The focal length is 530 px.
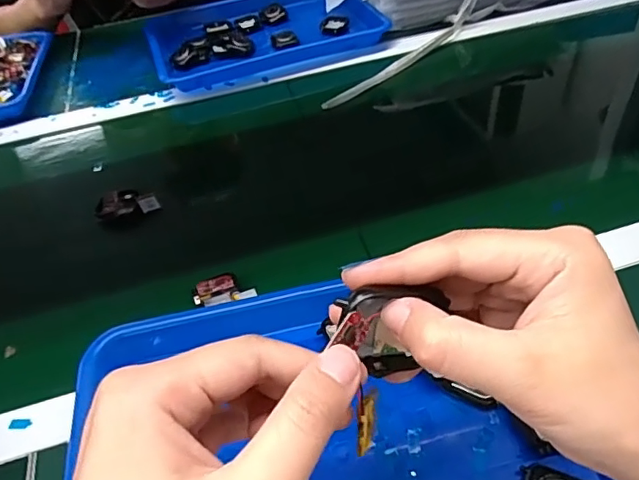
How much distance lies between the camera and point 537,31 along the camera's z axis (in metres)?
0.805

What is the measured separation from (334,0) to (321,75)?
145mm

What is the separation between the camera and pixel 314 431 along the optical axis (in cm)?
15.1

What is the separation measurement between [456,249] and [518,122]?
1.783 m

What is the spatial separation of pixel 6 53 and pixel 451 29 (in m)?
0.665

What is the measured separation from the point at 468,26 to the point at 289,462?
74.7cm

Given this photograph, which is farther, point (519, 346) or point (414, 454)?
point (414, 454)

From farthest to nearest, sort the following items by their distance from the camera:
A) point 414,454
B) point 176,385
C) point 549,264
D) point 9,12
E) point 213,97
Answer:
point 9,12
point 213,97
point 414,454
point 549,264
point 176,385

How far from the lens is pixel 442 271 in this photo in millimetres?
188

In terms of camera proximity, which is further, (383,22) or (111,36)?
(111,36)

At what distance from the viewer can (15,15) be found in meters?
0.899

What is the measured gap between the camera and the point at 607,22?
847mm

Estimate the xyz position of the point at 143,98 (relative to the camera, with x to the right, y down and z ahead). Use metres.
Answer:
(-0.235, -0.190, 0.725)

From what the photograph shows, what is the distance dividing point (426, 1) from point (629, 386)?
2.376 ft

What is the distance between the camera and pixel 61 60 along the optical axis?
0.834 metres

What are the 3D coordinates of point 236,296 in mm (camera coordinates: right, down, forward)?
(-70, 47, 452)

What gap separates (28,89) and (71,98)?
0.196 ft

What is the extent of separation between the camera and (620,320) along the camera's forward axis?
0.177 meters

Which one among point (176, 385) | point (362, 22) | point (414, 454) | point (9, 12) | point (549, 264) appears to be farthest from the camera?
point (9, 12)

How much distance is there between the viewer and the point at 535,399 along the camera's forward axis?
16.9cm

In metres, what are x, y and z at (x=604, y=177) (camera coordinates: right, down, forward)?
(0.519, -0.113, 0.939)

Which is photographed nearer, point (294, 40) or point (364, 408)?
point (364, 408)

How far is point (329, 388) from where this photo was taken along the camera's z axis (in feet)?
0.529
